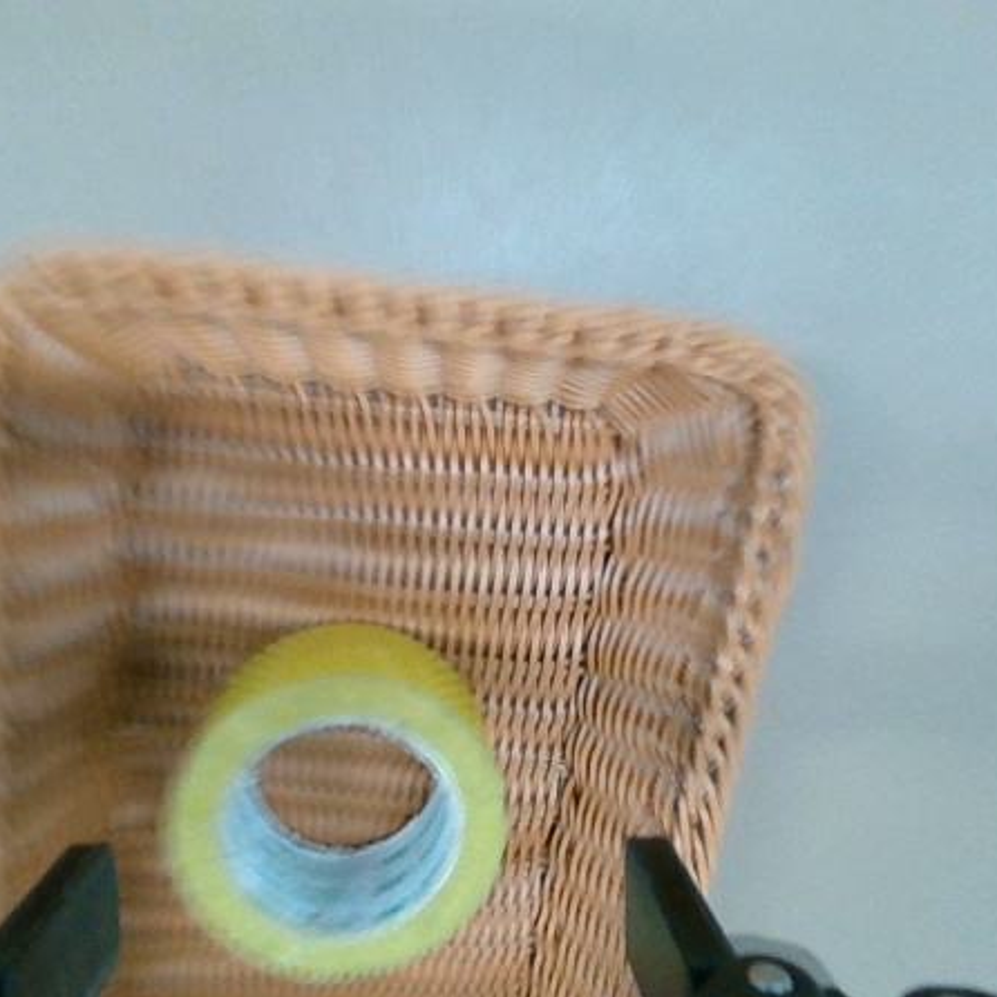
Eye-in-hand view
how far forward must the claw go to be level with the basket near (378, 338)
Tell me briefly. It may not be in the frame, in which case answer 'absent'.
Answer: Still 0.105 m.
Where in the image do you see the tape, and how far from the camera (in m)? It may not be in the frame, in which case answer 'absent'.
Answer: (343, 669), 0.272 m
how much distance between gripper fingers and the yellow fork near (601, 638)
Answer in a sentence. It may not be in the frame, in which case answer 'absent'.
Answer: absent
